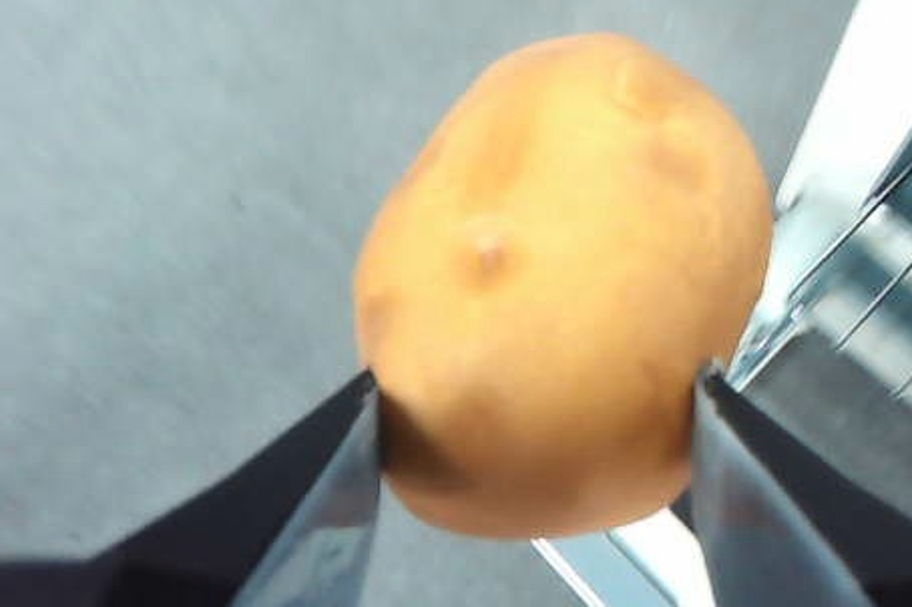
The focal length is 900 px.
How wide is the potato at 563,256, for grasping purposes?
5.6 cm
